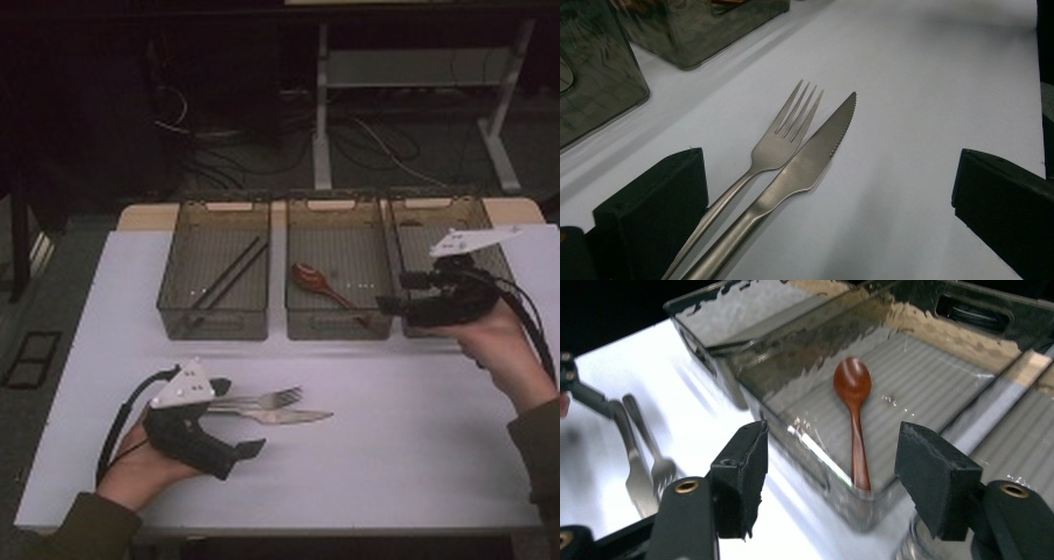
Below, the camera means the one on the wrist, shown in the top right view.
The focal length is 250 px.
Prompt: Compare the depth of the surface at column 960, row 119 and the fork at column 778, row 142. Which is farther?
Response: the surface at column 960, row 119

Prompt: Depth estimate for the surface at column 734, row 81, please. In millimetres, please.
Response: 201 millimetres

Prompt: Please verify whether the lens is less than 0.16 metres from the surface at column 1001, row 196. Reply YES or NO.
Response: YES

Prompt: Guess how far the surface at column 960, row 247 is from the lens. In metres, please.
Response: 0.134 metres

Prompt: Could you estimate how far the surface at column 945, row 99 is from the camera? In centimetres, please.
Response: 21.4 centimetres

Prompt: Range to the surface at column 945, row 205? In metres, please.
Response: 0.149 metres

